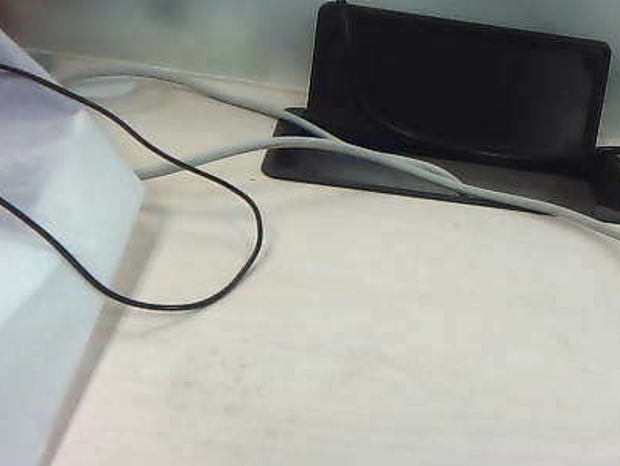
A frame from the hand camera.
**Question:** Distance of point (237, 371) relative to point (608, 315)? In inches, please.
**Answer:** 8 in.

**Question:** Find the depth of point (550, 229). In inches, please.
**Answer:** 17 in.

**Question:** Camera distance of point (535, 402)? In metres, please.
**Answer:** 0.31 m.

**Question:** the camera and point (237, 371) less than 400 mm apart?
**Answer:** Yes.

